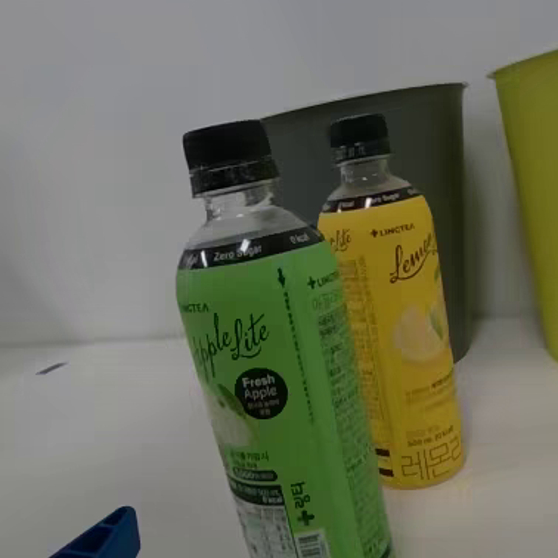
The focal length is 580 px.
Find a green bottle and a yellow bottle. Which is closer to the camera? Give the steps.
Green bottle: pixel (285, 394), depth ~ 20.6 cm
Yellow bottle: pixel (393, 334), depth ~ 30.6 cm
Compare the depths: 20.6 < 30.6
Answer: green bottle
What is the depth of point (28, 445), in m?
0.514
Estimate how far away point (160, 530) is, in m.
0.347
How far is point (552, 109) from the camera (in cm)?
36.5
